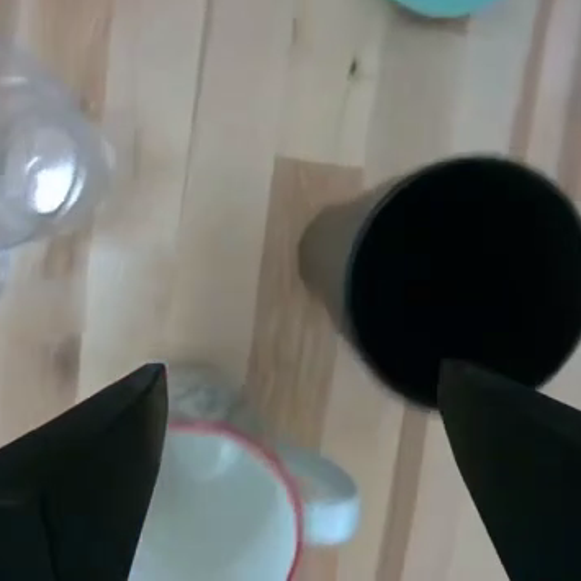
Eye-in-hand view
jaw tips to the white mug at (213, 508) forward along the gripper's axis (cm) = 4.9
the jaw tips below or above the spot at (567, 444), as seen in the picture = above
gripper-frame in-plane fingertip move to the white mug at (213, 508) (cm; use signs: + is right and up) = (-2.4, -7.7)
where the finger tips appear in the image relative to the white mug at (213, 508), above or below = above
